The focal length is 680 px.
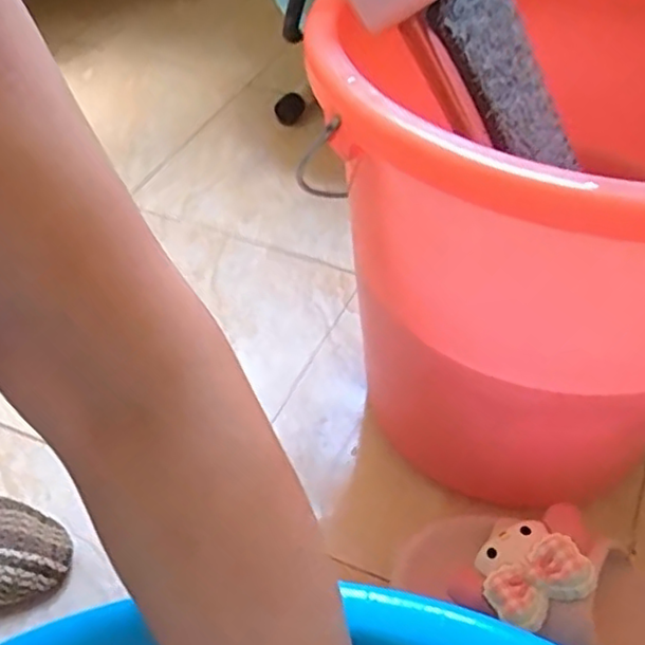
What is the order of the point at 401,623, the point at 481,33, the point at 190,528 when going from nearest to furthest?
the point at 190,528 → the point at 401,623 → the point at 481,33

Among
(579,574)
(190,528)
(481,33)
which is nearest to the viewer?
(190,528)

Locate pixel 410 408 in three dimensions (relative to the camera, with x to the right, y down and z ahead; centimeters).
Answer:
(6.5, 6.4, 48.8)

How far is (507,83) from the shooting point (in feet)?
1.323

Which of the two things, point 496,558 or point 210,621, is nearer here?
point 210,621

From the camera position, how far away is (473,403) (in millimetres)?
411

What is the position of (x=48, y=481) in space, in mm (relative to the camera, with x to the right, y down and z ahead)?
(-218, 129, 537)

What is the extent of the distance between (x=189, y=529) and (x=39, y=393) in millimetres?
64

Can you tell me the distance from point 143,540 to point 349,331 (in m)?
0.435

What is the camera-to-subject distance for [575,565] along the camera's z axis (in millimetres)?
360

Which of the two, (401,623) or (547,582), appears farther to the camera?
(547,582)

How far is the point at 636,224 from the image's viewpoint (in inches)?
10.48

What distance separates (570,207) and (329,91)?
138 millimetres

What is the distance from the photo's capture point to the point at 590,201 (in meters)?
0.268

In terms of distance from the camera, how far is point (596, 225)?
0.271 meters

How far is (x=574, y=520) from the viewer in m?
0.390

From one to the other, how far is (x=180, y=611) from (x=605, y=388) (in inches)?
10.11

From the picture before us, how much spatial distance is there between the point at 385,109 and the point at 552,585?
0.264m

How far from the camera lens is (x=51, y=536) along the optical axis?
47.4cm

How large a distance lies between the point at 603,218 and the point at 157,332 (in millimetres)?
177

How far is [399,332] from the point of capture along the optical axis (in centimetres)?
43.2

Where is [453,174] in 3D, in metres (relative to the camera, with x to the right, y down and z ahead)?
(0.056, -0.061, 0.293)
